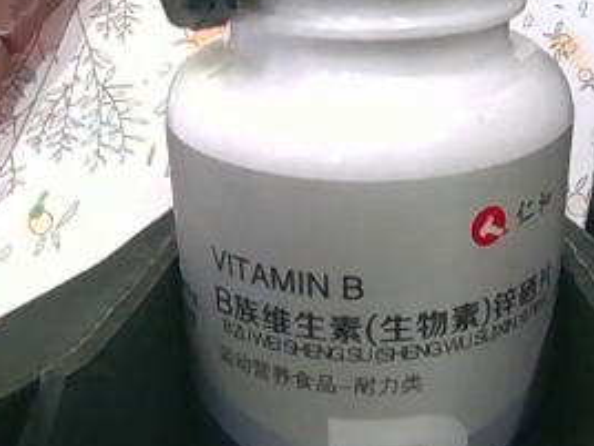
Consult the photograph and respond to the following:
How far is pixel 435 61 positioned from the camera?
0.292 feet

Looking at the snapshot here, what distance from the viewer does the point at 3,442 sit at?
7.1 centimetres

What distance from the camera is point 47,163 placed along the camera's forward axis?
0.31m

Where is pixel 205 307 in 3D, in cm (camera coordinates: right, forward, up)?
(-1.1, 10.6, -1.0)

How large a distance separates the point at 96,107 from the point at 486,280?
244mm

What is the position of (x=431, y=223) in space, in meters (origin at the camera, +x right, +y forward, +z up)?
(0.014, 0.089, 0.000)

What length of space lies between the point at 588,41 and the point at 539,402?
241 mm

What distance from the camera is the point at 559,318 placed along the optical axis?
0.375 ft

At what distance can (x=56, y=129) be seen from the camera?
1.029 feet

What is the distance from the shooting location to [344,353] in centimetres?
9.6

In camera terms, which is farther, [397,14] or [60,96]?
[60,96]

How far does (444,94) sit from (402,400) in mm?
34

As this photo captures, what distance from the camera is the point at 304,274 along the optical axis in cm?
9.3

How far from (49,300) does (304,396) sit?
3.1 centimetres

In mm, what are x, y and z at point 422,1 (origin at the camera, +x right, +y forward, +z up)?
(13, 86, 22)

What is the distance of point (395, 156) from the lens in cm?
8.7

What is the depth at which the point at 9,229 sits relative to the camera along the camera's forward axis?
303 millimetres

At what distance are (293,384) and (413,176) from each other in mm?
29

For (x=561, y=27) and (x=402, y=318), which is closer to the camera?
(x=402, y=318)

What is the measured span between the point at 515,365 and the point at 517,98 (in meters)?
0.03

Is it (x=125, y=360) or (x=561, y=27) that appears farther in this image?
(x=561, y=27)
